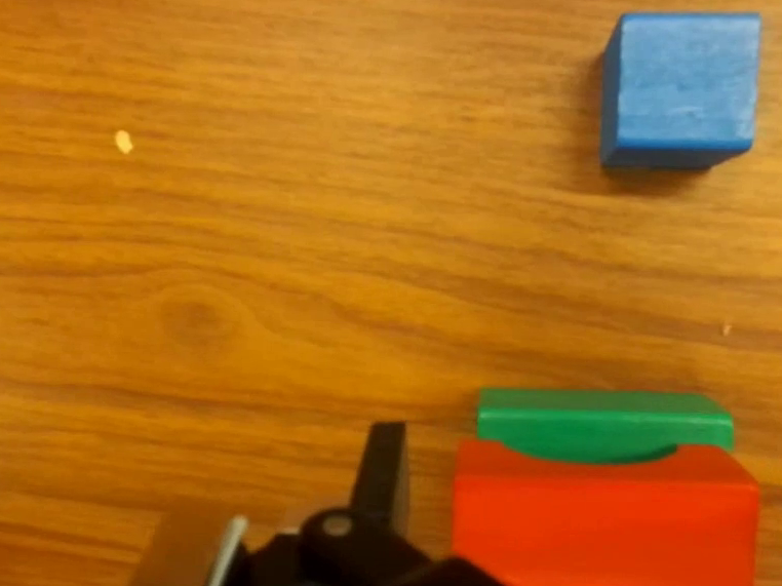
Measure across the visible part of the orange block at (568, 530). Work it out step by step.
Actual span: about 6.5 cm
Edges: (453, 527), (755, 535)
Span in pixels = sqrt((755 - 453)^2 + (535 - 527)^2) = 302 px
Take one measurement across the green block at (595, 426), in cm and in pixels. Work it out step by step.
Actual span: about 6.3 cm
Edges: (477, 424), (732, 429)
Span in pixels = sqrt((732 - 477)^2 + (429 - 424)^2) = 255 px
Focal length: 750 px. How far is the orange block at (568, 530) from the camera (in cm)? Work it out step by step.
Depth = focal length * actual span / span in pixels = 750 * 6.5 / 302 = 16.1 cm
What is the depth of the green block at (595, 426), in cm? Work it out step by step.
Depth = focal length * actual span / span in pixels = 750 * 6.3 / 255 = 18.5 cm
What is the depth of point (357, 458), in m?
0.220
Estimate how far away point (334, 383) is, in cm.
21.7
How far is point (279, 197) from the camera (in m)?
0.210
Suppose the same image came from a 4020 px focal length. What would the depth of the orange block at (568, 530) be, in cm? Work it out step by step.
Depth = focal length * actual span / span in pixels = 4020 * 6.5 / 302 = 86.5 cm
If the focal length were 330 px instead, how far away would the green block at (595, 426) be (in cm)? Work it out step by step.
Depth = focal length * actual span / span in pixels = 330 * 6.3 / 255 = 8.2 cm
